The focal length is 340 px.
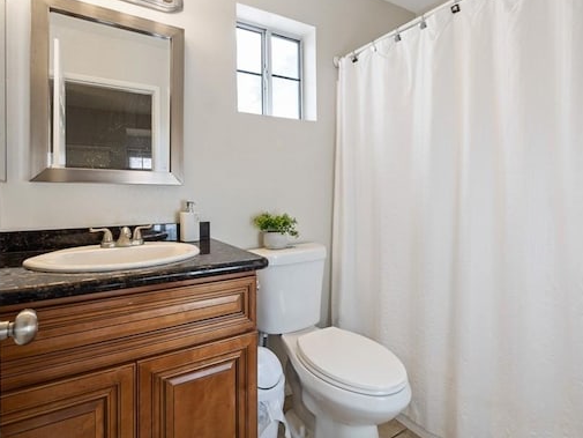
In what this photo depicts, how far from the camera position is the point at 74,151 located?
1294 mm

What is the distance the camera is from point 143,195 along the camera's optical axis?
4.77 ft

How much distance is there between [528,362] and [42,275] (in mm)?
1603

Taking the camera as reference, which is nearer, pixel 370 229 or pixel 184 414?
pixel 184 414

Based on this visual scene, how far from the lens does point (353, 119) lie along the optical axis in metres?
1.95

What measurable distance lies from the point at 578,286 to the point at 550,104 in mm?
608

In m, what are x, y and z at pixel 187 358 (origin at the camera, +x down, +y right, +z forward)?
(0.42, -0.31, 1.01)

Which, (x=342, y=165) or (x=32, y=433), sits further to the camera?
(x=342, y=165)

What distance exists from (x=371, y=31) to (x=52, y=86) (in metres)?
1.82

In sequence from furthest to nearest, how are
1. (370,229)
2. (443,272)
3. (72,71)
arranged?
1. (370,229)
2. (443,272)
3. (72,71)

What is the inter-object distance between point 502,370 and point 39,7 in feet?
7.20

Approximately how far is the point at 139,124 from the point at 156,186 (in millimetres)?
275

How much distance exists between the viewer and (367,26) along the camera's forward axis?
2.14m

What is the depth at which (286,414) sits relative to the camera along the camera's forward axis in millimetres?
1730

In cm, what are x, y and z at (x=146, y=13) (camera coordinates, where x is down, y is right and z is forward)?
(-89, -63, 143)

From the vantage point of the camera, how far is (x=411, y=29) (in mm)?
1626

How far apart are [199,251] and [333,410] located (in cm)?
78

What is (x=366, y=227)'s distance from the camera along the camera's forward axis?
6.27 ft

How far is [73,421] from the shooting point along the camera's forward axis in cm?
86

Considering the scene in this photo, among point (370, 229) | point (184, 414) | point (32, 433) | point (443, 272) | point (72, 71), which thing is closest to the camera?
point (32, 433)

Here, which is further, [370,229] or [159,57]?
[370,229]

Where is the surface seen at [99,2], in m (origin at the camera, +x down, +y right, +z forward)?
(-0.88, -0.78, 1.33)

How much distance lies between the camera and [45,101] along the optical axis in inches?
48.1
